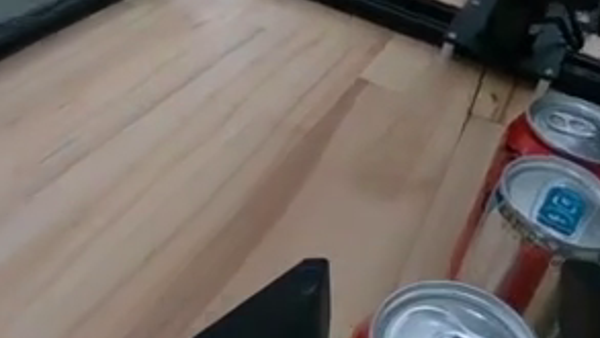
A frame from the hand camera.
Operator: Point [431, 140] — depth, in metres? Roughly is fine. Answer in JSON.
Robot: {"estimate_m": 0.57}
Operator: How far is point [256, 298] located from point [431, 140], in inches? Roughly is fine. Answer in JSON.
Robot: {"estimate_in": 20}
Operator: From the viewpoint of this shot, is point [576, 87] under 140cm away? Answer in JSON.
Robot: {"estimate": true}
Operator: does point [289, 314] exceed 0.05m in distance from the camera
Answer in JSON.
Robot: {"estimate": true}
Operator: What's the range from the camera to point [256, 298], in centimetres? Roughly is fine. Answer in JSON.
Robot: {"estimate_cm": 9}
